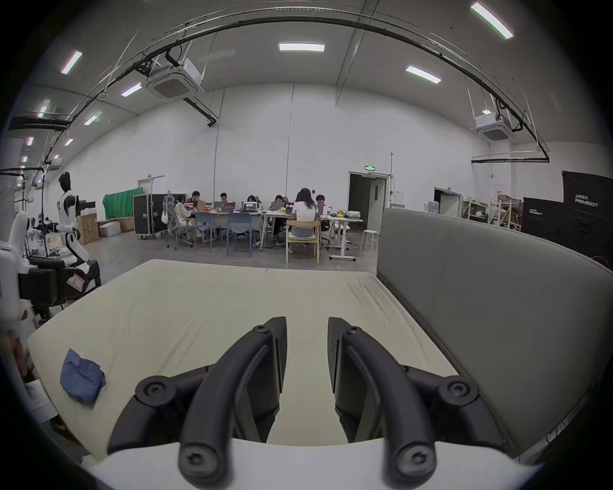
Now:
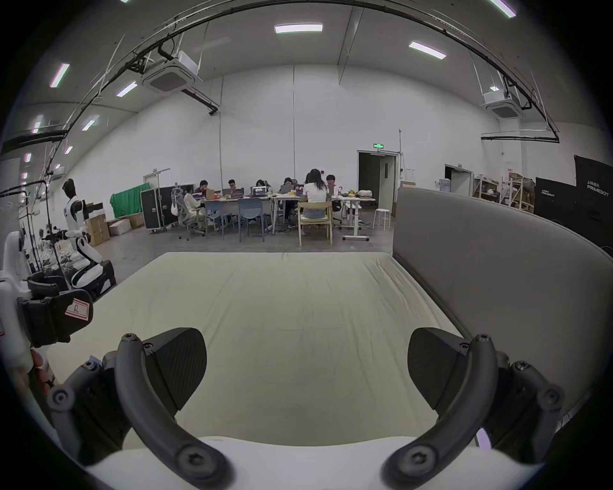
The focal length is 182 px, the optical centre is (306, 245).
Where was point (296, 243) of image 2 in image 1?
[282, 260]
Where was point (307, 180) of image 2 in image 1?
[298, 198]
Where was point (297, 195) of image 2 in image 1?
[287, 213]
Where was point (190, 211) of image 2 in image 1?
[180, 220]
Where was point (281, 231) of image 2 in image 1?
[269, 248]
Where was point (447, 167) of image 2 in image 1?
[437, 190]
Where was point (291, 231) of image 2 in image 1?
[279, 248]
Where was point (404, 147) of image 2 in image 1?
[395, 170]
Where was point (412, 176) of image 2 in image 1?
[402, 199]
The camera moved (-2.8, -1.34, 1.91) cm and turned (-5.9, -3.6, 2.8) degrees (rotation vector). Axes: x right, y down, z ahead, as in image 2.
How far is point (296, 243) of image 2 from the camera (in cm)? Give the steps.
Match in image 1: (282, 260)
Lens distortion: small
Without the rotation = (282, 260) rotated by (5.9, 3.6, -2.8) degrees = (294, 242)
Disparity in x = 294 - 296 = -2 px, too small to triangulate
Estimated depth: about 312.5 cm
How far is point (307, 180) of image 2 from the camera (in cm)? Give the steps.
Match in image 1: (298, 198)
Lens distortion: small
Without the rotation = (298, 198) rotated by (5.9, 3.6, -2.8) degrees = (307, 178)
Disparity in y = 178 - 180 = -2 px, too small to triangulate
Estimated depth: about 278.4 cm
